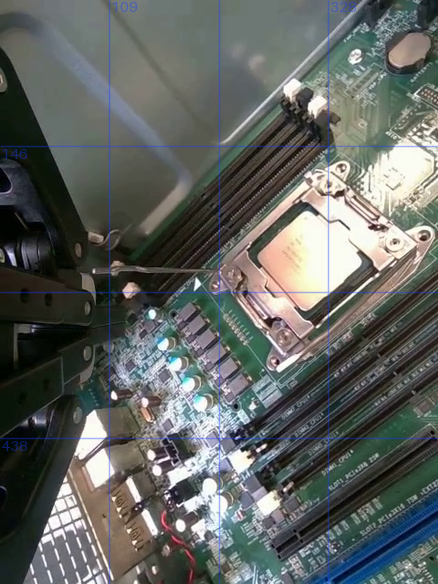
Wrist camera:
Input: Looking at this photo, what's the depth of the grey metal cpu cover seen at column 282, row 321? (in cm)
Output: I'd estimate 18.6 cm.
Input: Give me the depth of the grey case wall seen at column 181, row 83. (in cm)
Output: Looks like 17.7 cm.
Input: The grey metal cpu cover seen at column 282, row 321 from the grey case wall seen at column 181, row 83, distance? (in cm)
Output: About 13.0 cm.
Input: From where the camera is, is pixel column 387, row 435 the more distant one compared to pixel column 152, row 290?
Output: no
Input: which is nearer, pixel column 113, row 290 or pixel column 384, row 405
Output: It looks like pixel column 384, row 405 is nearer.
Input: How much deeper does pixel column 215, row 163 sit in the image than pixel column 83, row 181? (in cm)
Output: by 3.6 cm
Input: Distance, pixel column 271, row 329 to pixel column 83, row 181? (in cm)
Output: Just about 12.8 cm.
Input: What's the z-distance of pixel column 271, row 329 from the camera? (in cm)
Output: The depth is 18.8 cm.
